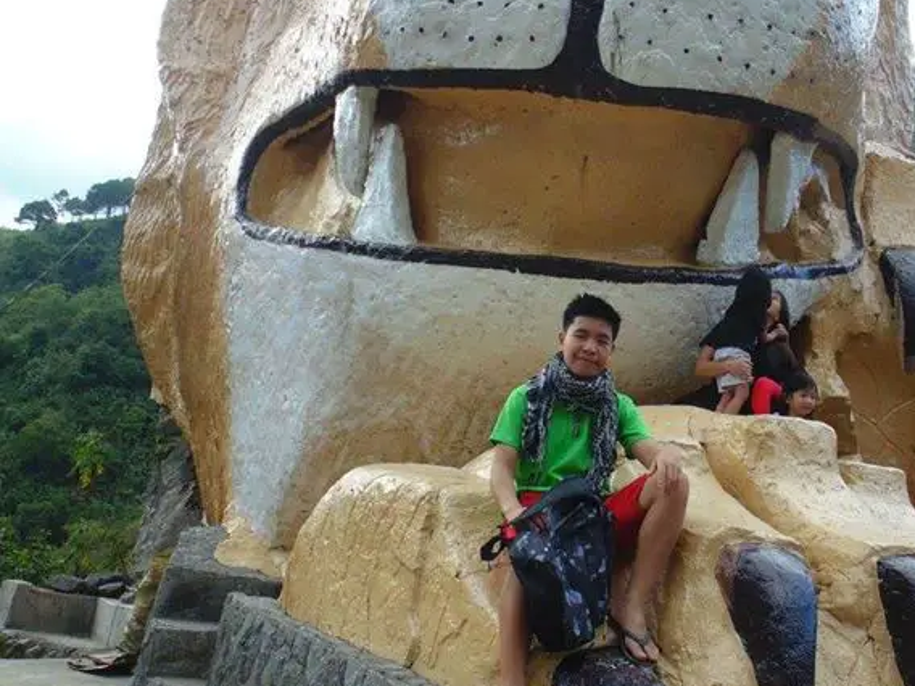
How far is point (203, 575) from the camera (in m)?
3.678
